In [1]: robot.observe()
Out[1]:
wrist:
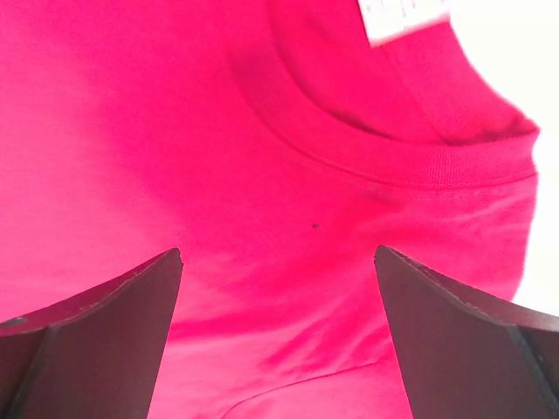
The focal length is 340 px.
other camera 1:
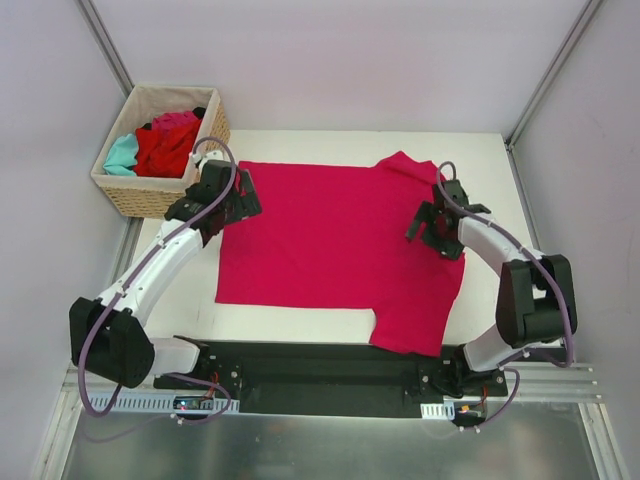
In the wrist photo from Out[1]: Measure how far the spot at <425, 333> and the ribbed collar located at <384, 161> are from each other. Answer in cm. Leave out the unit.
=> 9.3
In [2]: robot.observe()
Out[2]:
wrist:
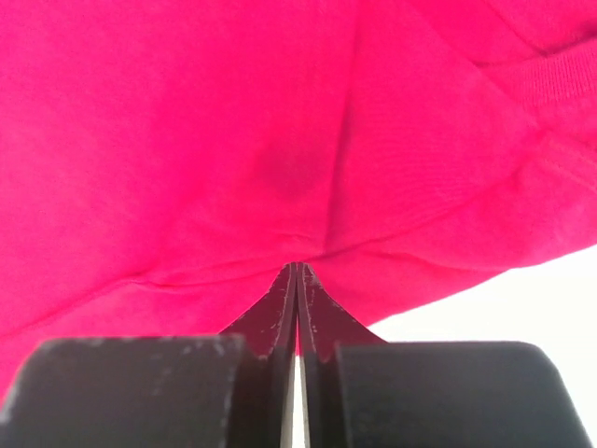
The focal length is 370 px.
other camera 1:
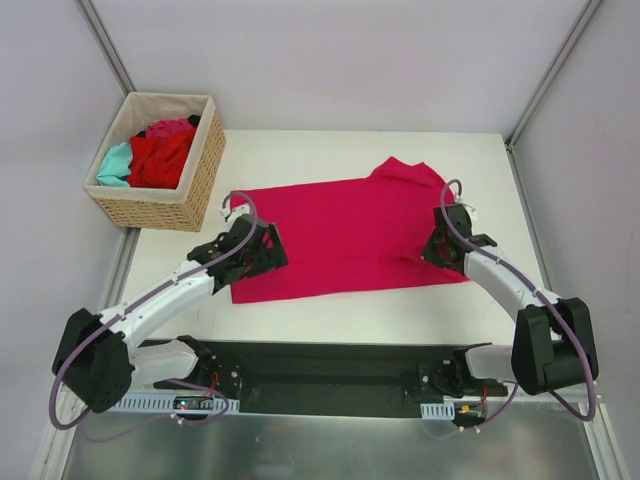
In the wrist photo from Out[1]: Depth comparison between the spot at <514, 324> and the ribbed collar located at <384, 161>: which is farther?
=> ribbed collar located at <384, 161>
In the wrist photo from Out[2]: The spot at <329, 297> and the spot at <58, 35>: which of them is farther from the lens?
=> spot at <58, 35>
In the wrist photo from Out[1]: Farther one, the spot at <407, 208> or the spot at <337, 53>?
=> spot at <407, 208>
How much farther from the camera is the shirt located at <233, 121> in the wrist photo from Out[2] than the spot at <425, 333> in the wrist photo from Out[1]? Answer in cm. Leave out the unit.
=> 8.2
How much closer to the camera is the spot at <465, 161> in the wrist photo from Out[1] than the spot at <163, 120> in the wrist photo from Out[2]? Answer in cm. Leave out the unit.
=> 2.8
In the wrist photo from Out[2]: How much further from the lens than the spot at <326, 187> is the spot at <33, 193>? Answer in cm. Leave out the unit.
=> 4.1
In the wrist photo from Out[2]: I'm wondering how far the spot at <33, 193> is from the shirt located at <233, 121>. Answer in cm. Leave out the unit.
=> 14.2
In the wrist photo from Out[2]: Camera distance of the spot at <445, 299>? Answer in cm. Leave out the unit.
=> 19.8
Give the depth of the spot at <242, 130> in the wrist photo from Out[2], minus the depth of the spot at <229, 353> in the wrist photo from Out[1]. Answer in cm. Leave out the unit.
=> -6.3
